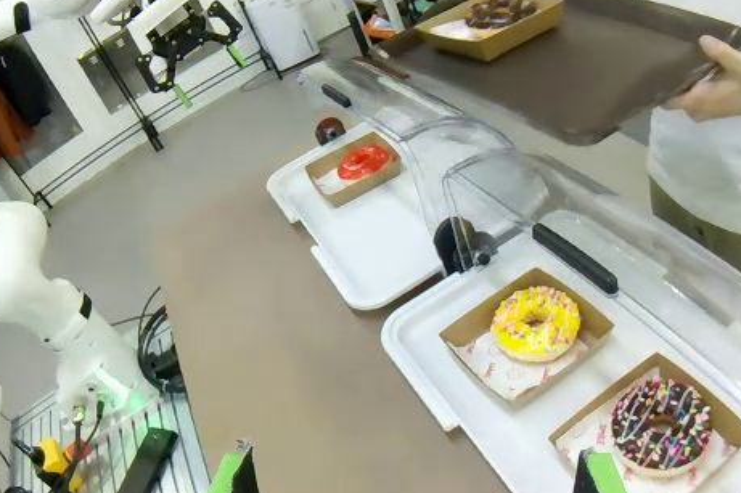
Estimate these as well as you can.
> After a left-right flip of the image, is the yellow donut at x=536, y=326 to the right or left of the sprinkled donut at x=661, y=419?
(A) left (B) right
B
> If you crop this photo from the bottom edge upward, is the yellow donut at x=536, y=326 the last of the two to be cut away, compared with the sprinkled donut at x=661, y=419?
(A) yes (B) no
A
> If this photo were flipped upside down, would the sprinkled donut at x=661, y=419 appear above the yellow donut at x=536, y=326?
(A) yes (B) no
A
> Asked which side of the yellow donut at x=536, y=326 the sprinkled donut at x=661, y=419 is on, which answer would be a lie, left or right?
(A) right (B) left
B
